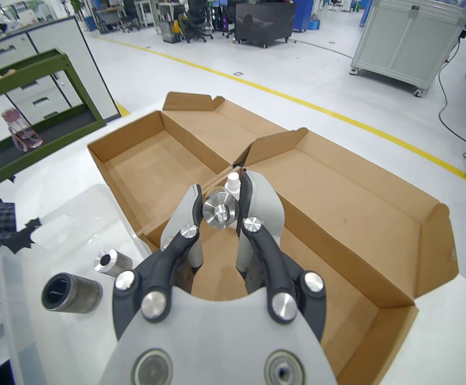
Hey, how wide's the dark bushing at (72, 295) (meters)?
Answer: 0.055 meters
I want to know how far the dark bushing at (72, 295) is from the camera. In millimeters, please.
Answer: 233 millimeters
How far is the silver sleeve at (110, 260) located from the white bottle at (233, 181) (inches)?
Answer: 9.1 inches
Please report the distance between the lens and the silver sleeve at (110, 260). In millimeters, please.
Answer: 273 millimeters
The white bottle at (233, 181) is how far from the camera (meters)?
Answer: 0.235 meters
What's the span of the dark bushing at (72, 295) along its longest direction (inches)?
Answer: 3.2 inches
